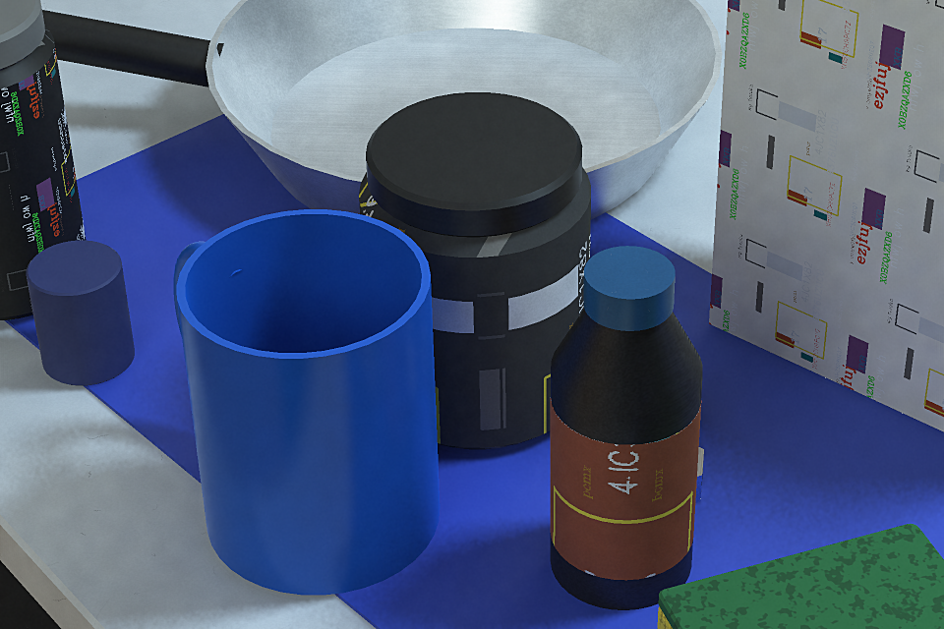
Of the pan seen at (419, 52) and the jar seen at (488, 250), the one with the larger depth is the pan.
As the crow flies, the jar seen at (488, 250) to the cylinder seen at (81, 313) is 0.180 meters.
Comparing the mug seen at (312, 424) with the cylinder seen at (81, 313), the object at greater depth is the cylinder.
The distance from the camera to point (176, 184) comes out to 0.977 meters.
The depth of point (26, 224) is 0.865 meters.
The estimated depth of point (827, 536) from the camera is 0.778 meters.
